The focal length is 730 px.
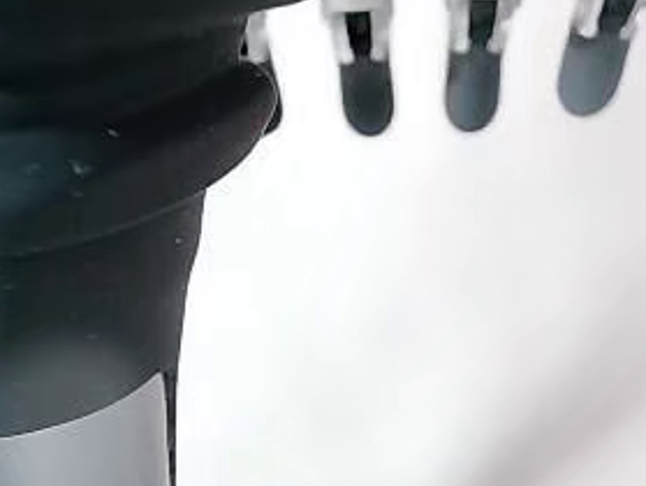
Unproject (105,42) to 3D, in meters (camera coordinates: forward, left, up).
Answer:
(0.050, 0.014, 0.013)

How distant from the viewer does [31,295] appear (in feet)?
0.179

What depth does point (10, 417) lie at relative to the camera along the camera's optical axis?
0.190 feet

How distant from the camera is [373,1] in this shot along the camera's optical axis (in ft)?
0.434

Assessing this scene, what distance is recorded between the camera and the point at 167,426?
7.3 centimetres

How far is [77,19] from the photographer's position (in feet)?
0.157

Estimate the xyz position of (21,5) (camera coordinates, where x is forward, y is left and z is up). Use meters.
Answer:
(0.045, 0.018, 0.014)

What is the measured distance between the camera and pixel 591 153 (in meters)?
0.228

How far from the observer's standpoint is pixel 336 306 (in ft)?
0.801

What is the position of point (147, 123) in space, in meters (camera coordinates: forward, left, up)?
(0.056, 0.013, 0.009)

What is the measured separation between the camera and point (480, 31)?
14.8cm

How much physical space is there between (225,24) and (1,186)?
0.022 meters

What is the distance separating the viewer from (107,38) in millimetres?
50
